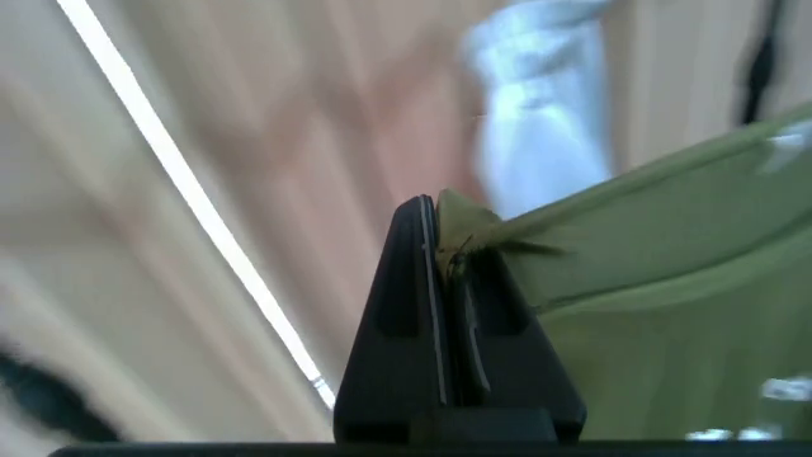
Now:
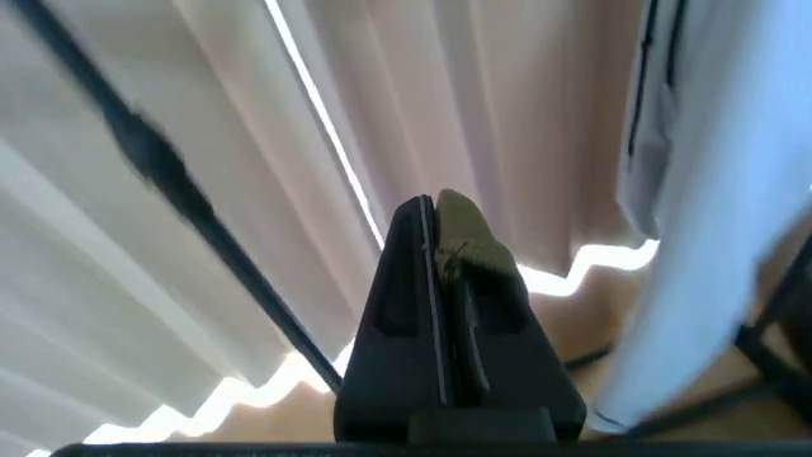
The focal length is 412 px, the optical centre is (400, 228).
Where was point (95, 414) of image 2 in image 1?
out of view
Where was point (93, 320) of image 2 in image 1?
out of view
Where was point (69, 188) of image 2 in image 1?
out of view
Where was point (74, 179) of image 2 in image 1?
out of view
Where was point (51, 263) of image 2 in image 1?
out of view
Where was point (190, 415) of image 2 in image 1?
out of view
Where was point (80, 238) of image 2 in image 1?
out of view
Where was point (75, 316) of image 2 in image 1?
out of view
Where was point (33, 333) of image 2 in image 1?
out of view
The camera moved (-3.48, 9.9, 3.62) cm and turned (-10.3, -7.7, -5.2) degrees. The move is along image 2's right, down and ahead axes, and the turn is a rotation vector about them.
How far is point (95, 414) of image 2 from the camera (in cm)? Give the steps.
Same point in image 1: out of view, so can't triangulate
Estimated depth ≈ 86.5 cm
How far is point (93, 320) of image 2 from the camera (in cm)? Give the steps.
Same point in image 1: out of view, so can't triangulate
Estimated depth ≈ 67.9 cm
